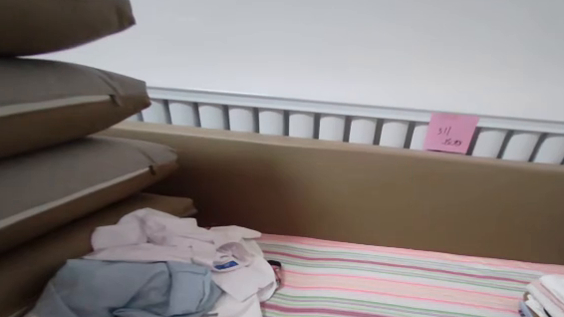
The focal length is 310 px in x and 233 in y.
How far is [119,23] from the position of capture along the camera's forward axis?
66.2 cm

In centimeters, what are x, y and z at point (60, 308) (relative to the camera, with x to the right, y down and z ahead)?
(-33.8, 30.6, 50.1)

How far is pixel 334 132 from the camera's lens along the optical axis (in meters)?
1.06

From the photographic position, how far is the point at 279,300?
595mm

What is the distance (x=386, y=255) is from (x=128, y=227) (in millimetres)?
627

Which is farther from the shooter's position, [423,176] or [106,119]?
[423,176]

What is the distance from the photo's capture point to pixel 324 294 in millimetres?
610

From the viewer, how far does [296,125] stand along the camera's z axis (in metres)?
1.09

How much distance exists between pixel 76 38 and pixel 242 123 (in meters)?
0.54

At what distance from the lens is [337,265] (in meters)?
0.73

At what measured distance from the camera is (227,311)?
0.53 m

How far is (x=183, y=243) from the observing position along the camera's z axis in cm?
70.5

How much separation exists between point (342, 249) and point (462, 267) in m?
0.34

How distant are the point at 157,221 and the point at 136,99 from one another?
13.18 inches

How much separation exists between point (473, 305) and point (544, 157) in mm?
680

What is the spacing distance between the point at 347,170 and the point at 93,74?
589 millimetres

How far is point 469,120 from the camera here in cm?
88.2

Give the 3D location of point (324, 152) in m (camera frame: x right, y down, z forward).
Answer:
(0.126, -0.021, 0.919)

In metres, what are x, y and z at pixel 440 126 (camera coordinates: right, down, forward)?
(0.468, -0.129, 0.910)
